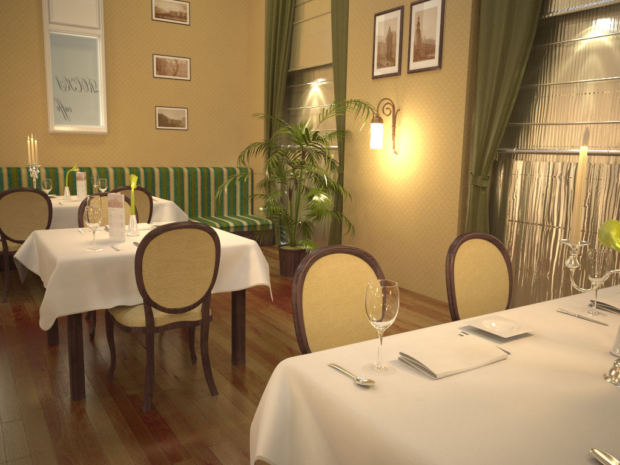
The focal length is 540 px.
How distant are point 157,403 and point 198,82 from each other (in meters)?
5.39

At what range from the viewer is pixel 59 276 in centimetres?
259

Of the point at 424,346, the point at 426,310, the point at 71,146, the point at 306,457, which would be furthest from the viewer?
the point at 71,146

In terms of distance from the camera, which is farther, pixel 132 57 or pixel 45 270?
pixel 132 57

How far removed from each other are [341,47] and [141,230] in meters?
3.33

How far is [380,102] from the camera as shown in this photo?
4.92 m

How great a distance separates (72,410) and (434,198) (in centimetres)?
332

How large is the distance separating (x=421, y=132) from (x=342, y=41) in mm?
1615

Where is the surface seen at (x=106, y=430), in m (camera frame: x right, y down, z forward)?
(-0.94, 0.92, 2.49)

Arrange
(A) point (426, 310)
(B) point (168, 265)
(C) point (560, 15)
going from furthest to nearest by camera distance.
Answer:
(A) point (426, 310)
(C) point (560, 15)
(B) point (168, 265)

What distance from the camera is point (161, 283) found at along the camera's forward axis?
263cm

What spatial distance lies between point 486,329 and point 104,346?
271cm

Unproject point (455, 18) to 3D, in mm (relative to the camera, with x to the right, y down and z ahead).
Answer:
(1199, -1769, 4438)

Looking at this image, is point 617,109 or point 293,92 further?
point 293,92

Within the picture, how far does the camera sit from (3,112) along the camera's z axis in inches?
239

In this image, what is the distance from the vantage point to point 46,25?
6.12 metres

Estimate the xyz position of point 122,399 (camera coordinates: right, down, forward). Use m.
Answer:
(-0.97, 0.87, 2.79)

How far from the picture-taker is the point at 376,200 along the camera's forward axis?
17.8 ft

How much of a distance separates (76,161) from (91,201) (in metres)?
3.56

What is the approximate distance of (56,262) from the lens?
104 inches

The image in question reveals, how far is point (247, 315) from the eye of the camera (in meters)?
4.25

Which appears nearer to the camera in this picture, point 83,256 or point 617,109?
point 83,256

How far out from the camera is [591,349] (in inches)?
61.2
